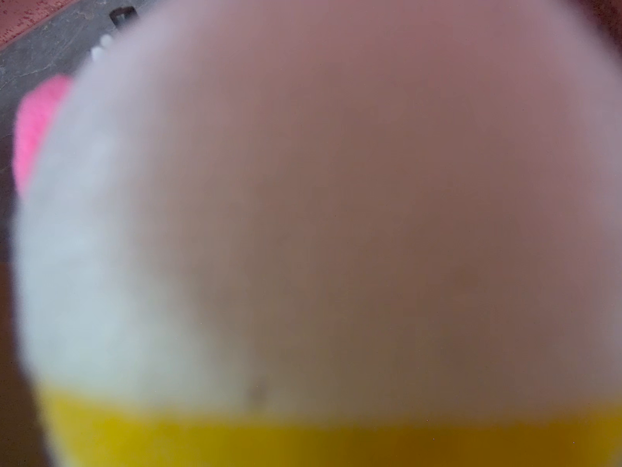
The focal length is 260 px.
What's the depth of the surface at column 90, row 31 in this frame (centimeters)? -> 33.5
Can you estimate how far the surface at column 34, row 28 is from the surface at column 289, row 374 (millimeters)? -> 575
